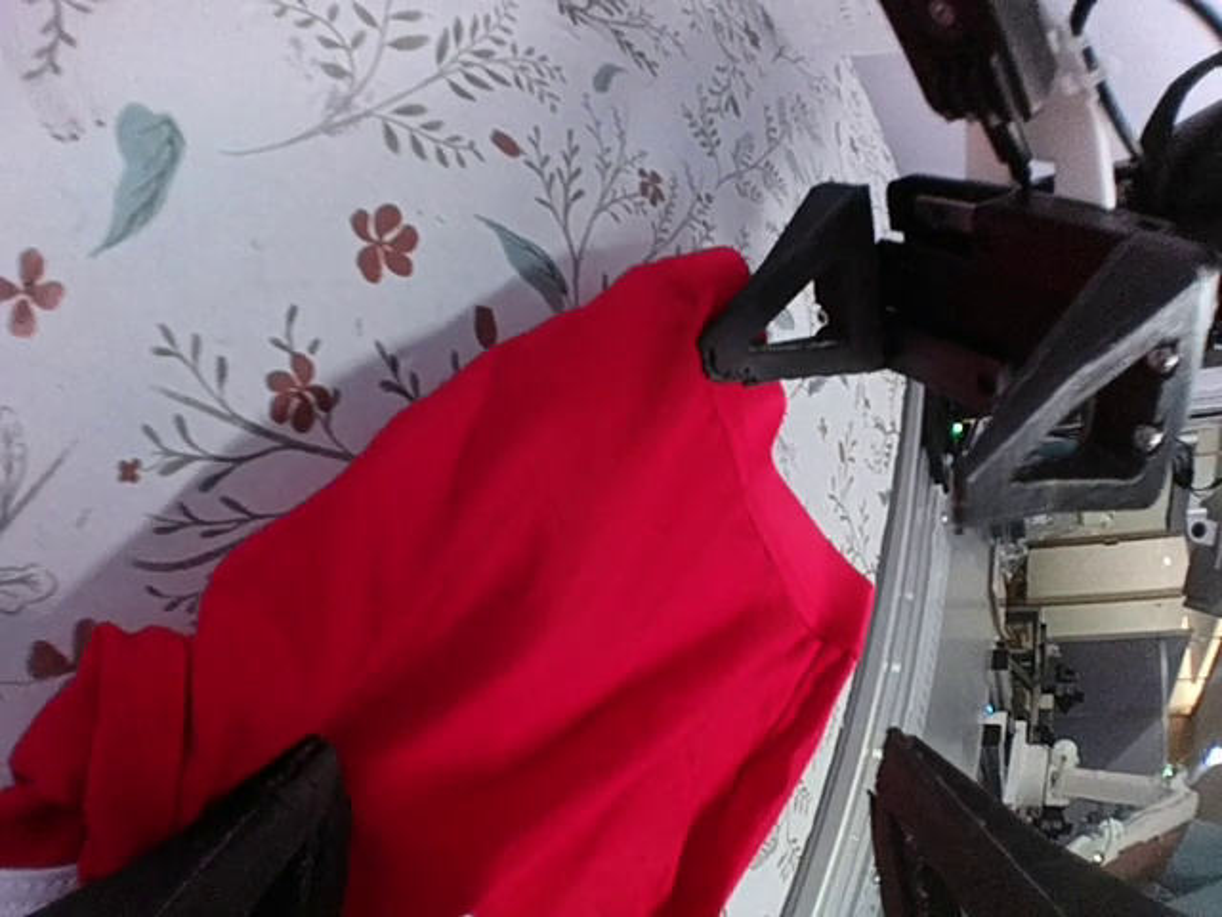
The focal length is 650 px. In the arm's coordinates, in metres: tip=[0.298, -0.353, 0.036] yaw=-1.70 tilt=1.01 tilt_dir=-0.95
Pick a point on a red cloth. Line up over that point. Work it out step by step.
Red cloth: at (566, 625)
Spot straight below the gripper: (477, 738)
Error right in the picture: about 0.027 m
Error up in the picture: about 0.021 m
Picture right, in the arm's axes = (cos(yaw), sin(yaw)) = (cos(-1.70), sin(-1.70)) = (-0.129, -0.992)
Picture up, in the arm's axes = (-sin(yaw), cos(yaw)) = (0.992, -0.129)
Move = error right * picture right + error up * picture up = 0.027 * (-0.129, -0.992) + 0.021 * (0.992, -0.129) = (0.017, -0.029) m
Target = tip + move = (0.298, -0.353) + (0.017, -0.029) = (0.315, -0.382) m
Distance to move = sqrt(0.017^2 + (-0.029)^2) = 0.034 m
Already lined up (within 0.02 m)? 0.034 >= 0.02, so no
